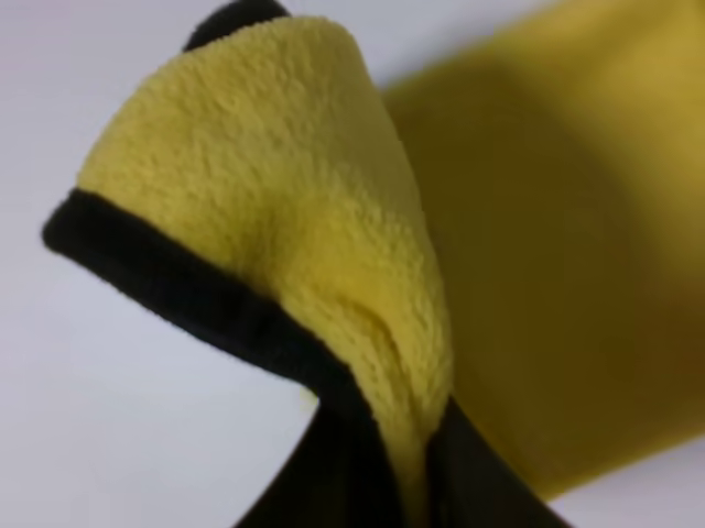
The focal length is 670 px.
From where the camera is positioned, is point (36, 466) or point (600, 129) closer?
point (600, 129)

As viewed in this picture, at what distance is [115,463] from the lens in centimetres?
26.6

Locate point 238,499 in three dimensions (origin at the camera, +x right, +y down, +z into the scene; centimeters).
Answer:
(-4.3, 9.1, 25.6)

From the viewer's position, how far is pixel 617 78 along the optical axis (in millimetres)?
213

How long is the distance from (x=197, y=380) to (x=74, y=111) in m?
0.113

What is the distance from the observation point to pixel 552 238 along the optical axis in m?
0.215

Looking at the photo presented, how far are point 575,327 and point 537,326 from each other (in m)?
0.012

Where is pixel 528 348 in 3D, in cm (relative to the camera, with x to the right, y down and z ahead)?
(5.6, 2.8, 21.4)

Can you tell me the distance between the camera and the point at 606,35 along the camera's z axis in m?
0.212

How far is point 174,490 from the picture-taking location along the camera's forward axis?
0.262 m

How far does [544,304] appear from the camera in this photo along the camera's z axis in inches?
8.44

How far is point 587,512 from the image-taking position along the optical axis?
23.0 cm

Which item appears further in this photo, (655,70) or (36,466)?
(36,466)

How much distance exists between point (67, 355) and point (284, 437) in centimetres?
9.3

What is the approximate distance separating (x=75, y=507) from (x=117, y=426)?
0.038 metres

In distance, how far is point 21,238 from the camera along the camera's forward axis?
268 millimetres

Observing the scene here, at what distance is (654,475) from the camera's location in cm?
22.5

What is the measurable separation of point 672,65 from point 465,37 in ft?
0.214

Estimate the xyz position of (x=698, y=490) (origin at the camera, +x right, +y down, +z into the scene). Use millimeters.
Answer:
(115, 76, 224)

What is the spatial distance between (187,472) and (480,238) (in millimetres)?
144
